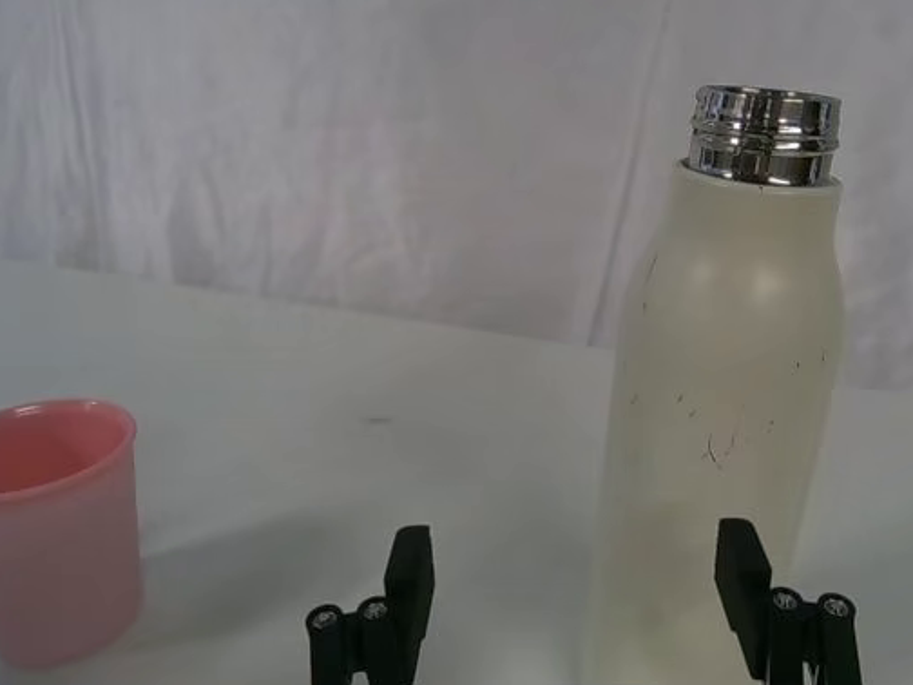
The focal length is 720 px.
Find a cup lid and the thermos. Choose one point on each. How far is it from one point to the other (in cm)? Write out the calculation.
Cup lid: at (49, 530), depth ~ 24.7 cm
Thermos: at (727, 410), depth ~ 19.8 cm
Difference in the image plane ~ 22.9 cm
Depth difference = 24.7 - 19.8 = 4.9 cm
Straight-line distance = sqrt(difference in the image plane**2 + depth difference**2) = sqrt(22.9**2 + 4.9**2) = 23.4 cm
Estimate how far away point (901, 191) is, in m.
0.552
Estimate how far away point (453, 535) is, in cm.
35.6
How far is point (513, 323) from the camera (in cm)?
65.4
